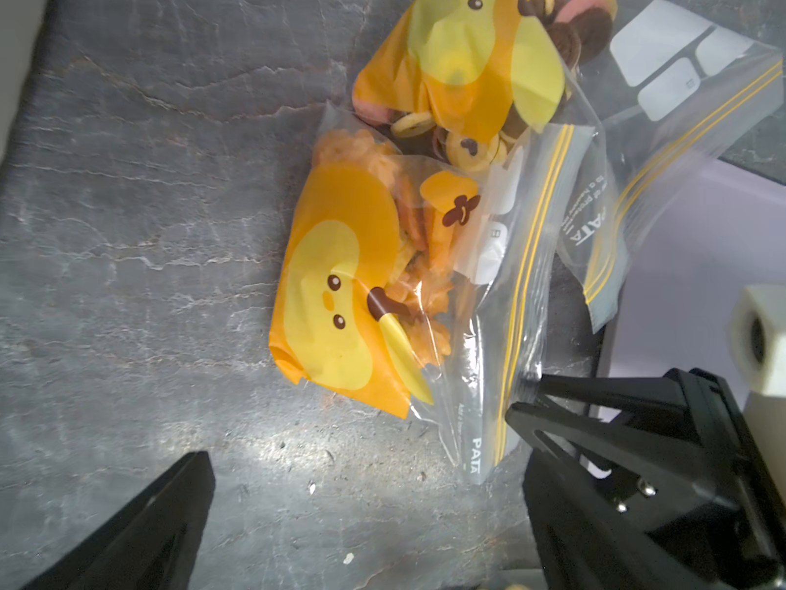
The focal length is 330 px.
[request] Splitting the photo into two halves along a vertical line through the gripper, is the yellow zip strip at 513,351 missing from the left or right part?
A. right B. left
[reply] B
[request] If the photo were flipped vertically, which side would the lilac tray at 739,232 be on, right or left?
A. left B. right
[reply] B
